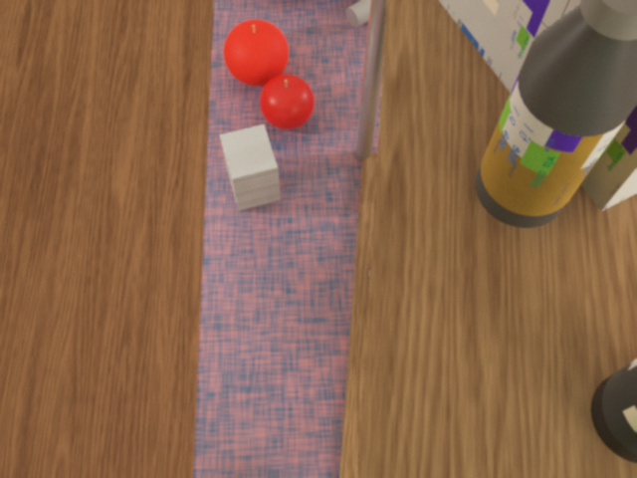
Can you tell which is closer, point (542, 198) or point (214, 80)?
point (542, 198)

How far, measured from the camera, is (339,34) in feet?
2.762

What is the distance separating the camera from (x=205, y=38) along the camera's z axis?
5.784 ft

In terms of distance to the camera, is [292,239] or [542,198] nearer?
[542,198]

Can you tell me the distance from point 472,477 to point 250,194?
1.432 ft

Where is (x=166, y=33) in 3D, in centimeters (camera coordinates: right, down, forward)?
(-38.3, -51.9, 176.8)

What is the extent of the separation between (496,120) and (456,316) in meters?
0.128

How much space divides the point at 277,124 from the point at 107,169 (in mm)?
949

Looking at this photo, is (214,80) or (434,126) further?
(214,80)

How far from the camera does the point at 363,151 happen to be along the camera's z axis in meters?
0.747

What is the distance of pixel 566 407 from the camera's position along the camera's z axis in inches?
13.75

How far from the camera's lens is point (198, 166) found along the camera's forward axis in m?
1.604

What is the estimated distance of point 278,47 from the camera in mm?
761

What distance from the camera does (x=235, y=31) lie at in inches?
30.04

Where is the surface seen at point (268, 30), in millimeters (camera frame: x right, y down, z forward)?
(-55, -226, 760)

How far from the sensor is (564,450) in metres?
0.340

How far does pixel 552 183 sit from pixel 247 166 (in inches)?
15.27
